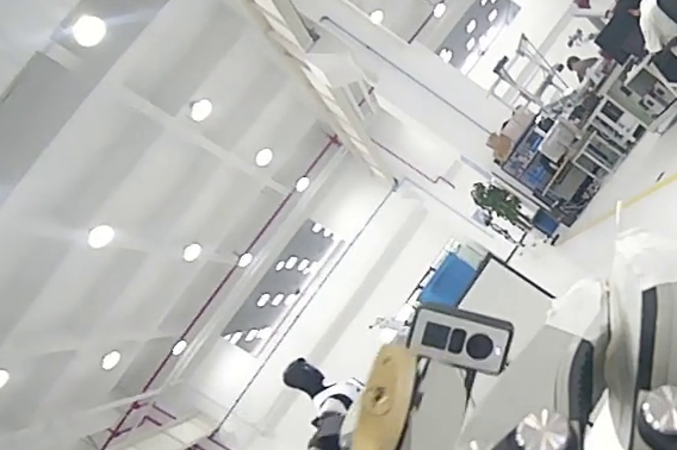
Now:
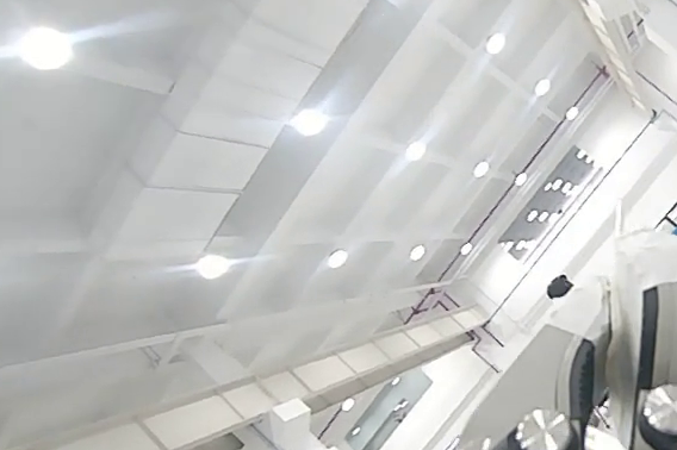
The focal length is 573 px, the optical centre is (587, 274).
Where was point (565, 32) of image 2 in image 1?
[287, 99]
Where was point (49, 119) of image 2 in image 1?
out of view
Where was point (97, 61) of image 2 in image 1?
out of view
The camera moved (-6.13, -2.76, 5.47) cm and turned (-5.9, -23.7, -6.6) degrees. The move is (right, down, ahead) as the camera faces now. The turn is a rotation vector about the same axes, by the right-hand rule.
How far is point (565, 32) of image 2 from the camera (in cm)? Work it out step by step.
In image 1: (287, 99)
Lens distortion: too large to triangulate
Depth by eye ≈ 576.9 cm
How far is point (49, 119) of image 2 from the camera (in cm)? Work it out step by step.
In image 1: out of view, so can't triangulate
Depth by eye ≈ 245.4 cm
